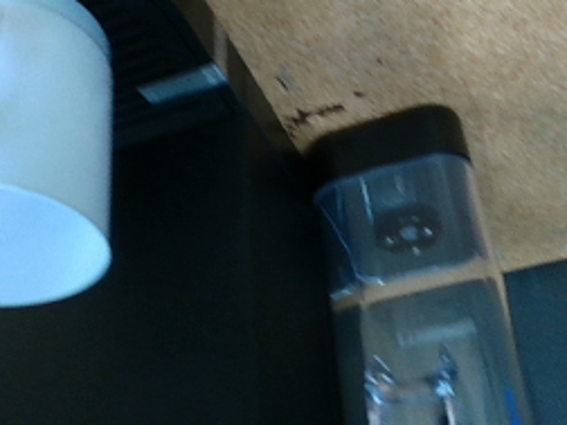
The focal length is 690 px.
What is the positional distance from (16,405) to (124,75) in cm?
12.6

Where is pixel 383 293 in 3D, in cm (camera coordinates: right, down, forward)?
(4.3, 3.5, 29.7)

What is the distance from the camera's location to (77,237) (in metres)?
0.21

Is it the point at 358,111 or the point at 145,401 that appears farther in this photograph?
the point at 358,111

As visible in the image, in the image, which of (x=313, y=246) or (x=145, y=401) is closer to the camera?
(x=145, y=401)

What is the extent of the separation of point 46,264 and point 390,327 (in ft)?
0.46

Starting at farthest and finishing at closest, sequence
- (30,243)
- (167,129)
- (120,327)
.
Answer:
(167,129) → (120,327) → (30,243)

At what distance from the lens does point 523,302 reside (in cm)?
48.3

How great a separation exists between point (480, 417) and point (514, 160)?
0.17m

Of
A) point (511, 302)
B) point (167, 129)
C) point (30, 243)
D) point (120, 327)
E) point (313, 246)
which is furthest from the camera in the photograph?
point (511, 302)

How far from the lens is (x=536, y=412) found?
263 mm

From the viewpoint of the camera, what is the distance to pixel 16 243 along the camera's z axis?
22.1 cm

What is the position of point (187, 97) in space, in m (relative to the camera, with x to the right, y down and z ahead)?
(-0.037, -0.045, 0.269)

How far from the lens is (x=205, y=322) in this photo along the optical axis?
0.23m

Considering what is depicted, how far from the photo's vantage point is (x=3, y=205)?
0.723ft

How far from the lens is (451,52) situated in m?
0.30

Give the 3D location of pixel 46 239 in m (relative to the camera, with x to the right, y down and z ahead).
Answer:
(-0.076, 0.009, 0.219)

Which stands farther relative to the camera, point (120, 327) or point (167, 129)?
point (167, 129)

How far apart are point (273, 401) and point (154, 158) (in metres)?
0.11

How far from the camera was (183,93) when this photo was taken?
0.27 meters

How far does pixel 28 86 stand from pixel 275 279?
111 mm

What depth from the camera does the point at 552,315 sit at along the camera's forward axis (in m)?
0.47

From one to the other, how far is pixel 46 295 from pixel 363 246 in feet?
0.49
